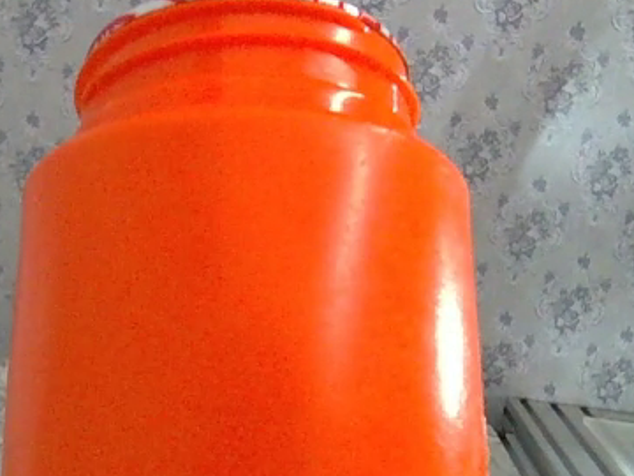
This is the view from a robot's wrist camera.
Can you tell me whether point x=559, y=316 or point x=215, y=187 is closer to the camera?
point x=215, y=187
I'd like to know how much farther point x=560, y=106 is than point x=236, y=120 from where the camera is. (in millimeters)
approximately 577 mm
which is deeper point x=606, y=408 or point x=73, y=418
point x=606, y=408
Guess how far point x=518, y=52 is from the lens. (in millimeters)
approximately 627 mm
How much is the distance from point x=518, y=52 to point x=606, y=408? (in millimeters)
approximately 353 mm
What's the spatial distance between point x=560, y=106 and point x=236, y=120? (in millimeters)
approximately 625 mm
